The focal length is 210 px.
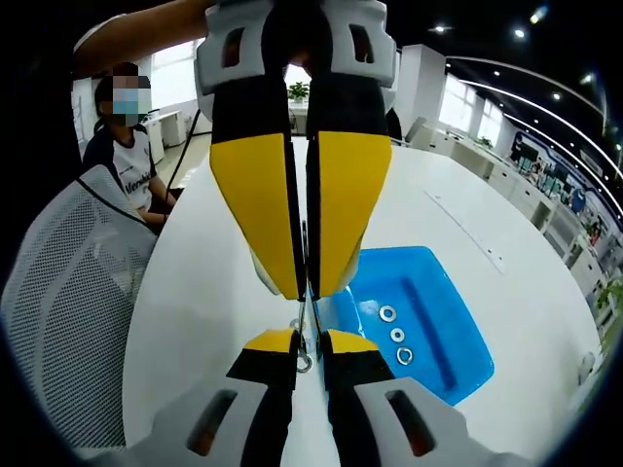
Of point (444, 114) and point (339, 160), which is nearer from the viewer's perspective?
point (339, 160)

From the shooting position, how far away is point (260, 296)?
0.689 feet

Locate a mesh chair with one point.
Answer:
[73,322]

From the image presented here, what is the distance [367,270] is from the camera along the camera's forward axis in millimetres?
215

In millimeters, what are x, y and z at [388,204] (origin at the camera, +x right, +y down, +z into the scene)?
(149, -67, 387)

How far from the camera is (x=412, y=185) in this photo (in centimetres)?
48.7

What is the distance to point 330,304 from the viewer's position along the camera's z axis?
208mm

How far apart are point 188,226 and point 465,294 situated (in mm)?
433

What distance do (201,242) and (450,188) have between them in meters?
0.662

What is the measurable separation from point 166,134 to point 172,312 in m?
4.311

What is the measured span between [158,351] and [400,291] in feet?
0.912

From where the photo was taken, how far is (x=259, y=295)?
0.693 feet

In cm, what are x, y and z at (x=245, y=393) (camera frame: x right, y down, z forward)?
(-2.2, 5.0, 5.0)

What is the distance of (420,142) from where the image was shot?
3149 millimetres

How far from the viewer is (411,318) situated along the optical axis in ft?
0.650

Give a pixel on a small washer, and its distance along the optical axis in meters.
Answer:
(304,365), 0.158 meters

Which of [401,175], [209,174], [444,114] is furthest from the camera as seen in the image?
[444,114]

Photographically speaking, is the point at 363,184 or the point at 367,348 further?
the point at 367,348

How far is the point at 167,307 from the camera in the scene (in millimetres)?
178

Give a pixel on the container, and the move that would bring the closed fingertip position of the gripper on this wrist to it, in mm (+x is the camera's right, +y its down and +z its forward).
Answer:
(443, 322), offset (134, 28, 49)
